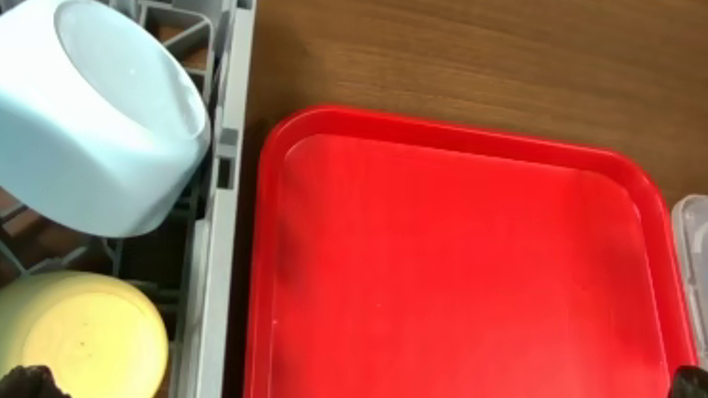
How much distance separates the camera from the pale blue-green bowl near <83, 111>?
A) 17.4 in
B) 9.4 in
B
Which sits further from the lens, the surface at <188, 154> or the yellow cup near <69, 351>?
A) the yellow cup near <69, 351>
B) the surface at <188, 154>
B
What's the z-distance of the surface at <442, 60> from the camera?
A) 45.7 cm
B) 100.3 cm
A
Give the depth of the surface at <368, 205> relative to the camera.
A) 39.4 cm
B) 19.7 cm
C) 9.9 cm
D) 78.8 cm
A
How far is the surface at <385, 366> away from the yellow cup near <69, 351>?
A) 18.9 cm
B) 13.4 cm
A
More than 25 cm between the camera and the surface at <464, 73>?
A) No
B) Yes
B
